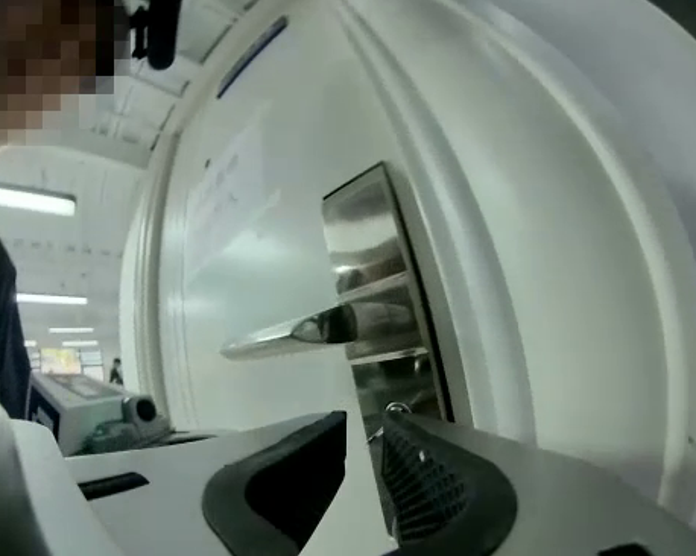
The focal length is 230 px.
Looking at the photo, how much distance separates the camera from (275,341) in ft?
0.434

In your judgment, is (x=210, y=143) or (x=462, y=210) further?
(x=210, y=143)

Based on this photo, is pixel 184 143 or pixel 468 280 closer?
pixel 468 280

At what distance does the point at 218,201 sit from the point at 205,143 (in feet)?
0.879

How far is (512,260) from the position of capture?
0.305 feet

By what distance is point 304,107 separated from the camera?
266 mm

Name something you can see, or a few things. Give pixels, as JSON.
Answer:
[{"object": "key", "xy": [394, 412]}]

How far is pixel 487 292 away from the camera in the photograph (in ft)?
0.332

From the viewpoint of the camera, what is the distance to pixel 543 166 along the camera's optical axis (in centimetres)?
8.1

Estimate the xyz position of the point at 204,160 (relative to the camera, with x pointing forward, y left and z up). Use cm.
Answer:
(46.5, 33.4, 28.1)

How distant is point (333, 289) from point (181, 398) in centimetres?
48.8

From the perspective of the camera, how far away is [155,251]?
0.607 m

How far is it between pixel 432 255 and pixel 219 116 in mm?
628

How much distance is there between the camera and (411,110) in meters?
0.138

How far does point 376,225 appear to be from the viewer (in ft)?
0.574

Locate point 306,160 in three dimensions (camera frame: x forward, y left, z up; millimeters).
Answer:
(246, 47, 133)

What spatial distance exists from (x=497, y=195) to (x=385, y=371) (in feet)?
0.415

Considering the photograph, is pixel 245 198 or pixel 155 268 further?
pixel 155 268
